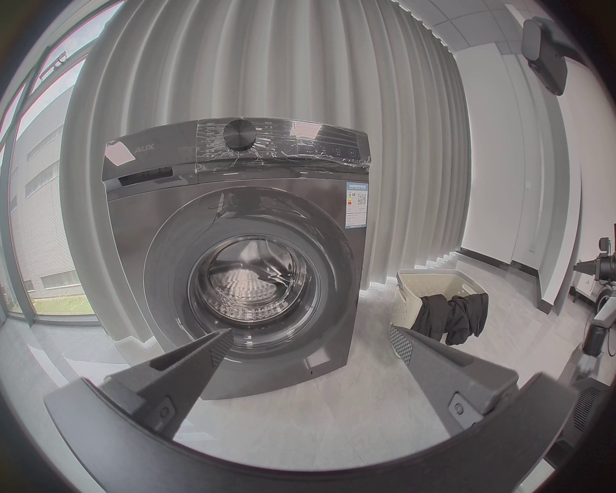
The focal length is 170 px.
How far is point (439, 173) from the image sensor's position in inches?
45.41

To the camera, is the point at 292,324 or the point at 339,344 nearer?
the point at 292,324

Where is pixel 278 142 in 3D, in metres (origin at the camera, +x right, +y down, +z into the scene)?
(-0.055, -0.198, 0.283)

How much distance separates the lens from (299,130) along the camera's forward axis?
29.3cm

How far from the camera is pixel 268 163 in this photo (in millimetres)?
288

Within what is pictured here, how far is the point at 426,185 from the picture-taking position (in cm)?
110.2

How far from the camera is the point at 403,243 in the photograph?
1196mm

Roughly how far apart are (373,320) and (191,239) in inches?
38.05

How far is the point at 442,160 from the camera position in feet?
3.90

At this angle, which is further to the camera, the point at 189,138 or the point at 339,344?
the point at 339,344

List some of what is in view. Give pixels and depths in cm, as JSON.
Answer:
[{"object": "basket", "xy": [417, 282], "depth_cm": 72.2}, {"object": "washing machine", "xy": [244, 193], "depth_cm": 26.3}]

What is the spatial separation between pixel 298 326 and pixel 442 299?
49.7 centimetres

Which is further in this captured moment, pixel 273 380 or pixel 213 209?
pixel 273 380

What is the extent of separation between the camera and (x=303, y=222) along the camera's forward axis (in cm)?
31.7

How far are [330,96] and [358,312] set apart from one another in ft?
4.07

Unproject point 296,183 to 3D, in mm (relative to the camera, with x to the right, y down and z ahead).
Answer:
(-23, -125, 322)

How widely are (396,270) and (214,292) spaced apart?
4.273 ft

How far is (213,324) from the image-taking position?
0.36m
